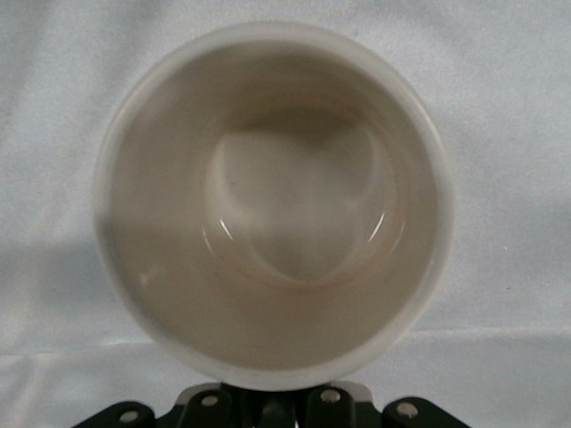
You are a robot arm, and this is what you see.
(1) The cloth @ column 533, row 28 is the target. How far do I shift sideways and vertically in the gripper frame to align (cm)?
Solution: 11.6 cm right, 13.2 cm up.
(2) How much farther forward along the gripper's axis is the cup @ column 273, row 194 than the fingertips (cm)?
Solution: About 3.7 cm.
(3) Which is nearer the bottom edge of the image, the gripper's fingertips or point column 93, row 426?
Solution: Point column 93, row 426.
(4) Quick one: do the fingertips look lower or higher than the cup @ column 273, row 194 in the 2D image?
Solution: Lower.
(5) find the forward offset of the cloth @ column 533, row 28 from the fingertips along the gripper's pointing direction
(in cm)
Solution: About 6.1 cm.
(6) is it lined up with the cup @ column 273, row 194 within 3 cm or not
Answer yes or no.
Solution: No.
